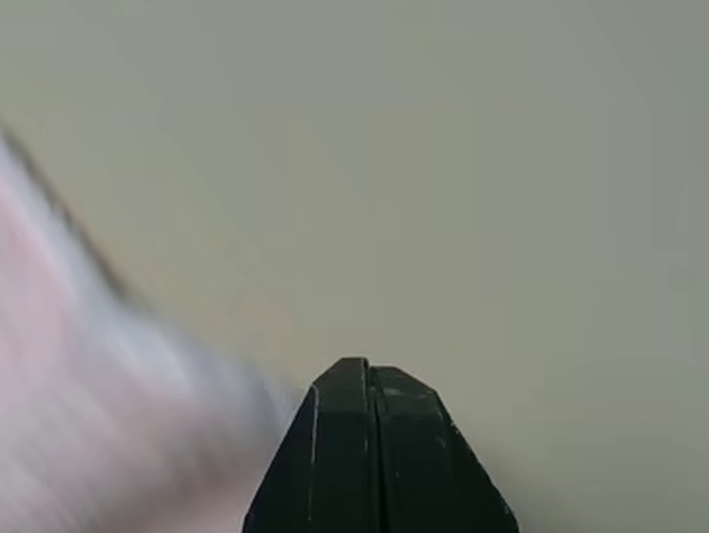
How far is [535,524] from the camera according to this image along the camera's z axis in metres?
0.170

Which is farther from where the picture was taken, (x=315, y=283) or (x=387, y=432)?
(x=315, y=283)

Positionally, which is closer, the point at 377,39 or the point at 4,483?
the point at 4,483

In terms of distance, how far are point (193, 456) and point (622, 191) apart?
14.3cm

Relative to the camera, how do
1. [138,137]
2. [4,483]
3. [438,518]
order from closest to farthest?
[438,518] → [4,483] → [138,137]

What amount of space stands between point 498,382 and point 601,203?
0.220 ft

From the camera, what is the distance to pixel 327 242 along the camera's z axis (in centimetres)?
20.8

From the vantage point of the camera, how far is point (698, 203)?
22.8 cm

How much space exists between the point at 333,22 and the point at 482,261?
0.101 m

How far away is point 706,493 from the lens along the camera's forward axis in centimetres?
17.9

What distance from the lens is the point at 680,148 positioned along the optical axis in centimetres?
24.0

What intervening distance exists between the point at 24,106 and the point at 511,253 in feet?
0.486

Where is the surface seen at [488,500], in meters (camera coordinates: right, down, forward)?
(0.016, 0.028, 0.091)

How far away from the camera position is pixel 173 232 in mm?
204

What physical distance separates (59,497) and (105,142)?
4.26 inches

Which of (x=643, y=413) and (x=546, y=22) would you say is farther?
(x=546, y=22)

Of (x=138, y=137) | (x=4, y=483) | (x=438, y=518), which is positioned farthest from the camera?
(x=138, y=137)

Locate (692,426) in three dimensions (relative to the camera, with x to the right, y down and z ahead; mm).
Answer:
(81, 39, 188)

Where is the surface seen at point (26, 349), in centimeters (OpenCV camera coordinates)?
(-7.8, 2.0, 17.6)

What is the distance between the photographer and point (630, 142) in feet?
0.784

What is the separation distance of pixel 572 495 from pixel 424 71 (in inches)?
5.43

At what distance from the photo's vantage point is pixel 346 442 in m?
0.100

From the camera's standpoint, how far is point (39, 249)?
194 millimetres
